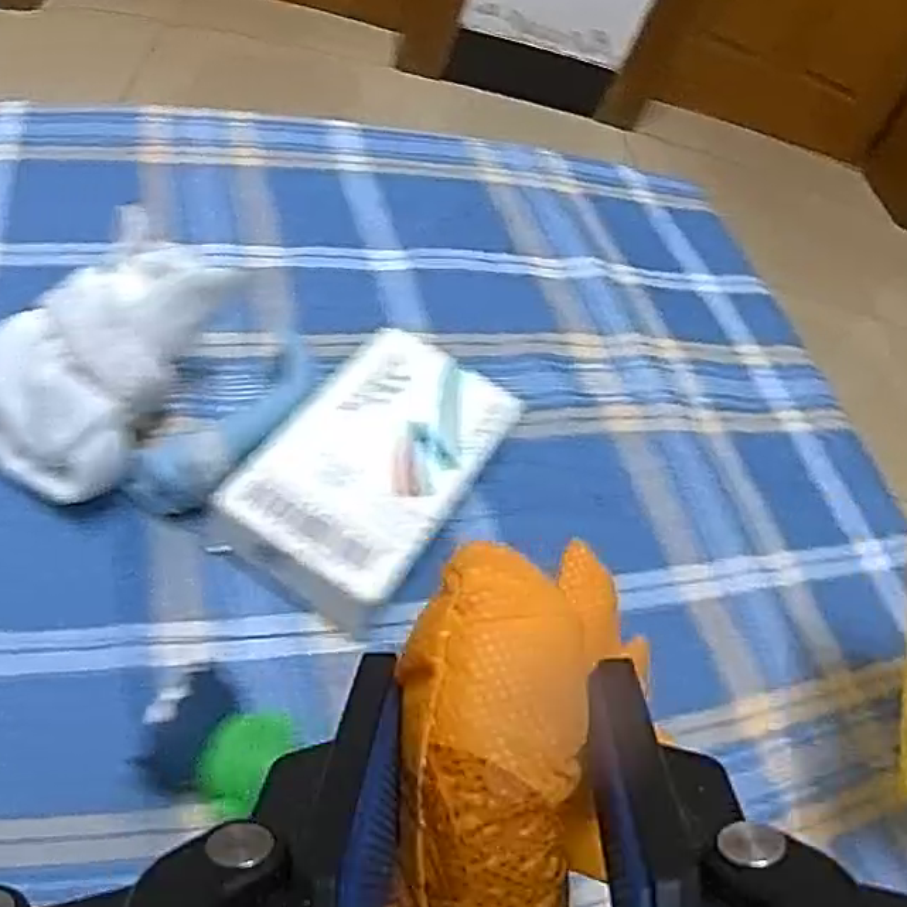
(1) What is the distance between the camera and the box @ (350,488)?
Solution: It's about 0.223 m away.
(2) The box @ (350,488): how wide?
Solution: roughly 0.051 m
